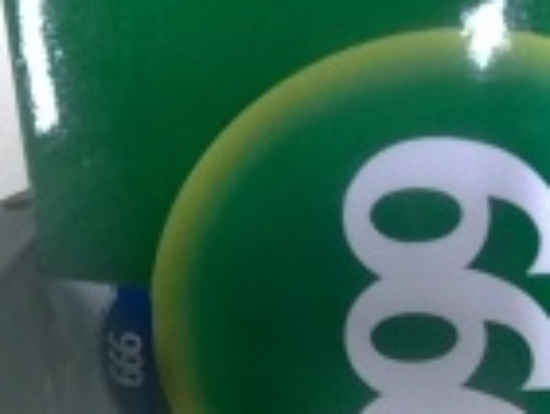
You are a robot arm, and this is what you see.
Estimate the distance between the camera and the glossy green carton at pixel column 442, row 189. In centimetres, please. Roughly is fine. 7cm
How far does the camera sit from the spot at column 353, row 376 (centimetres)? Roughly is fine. 8cm
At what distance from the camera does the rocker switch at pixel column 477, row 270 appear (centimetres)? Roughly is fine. can't see any rocker switch
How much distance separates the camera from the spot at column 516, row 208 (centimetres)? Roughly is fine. 7cm
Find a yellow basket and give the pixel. no yellow basket in this image
